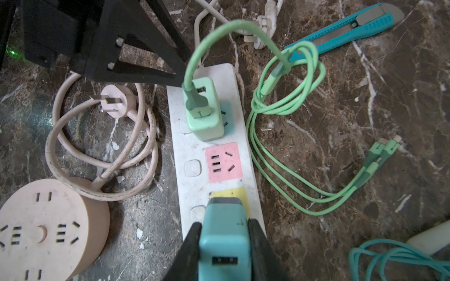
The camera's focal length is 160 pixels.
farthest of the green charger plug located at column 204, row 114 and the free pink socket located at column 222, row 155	The free pink socket
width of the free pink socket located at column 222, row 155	0.033 metres
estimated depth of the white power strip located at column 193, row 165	0.158 metres
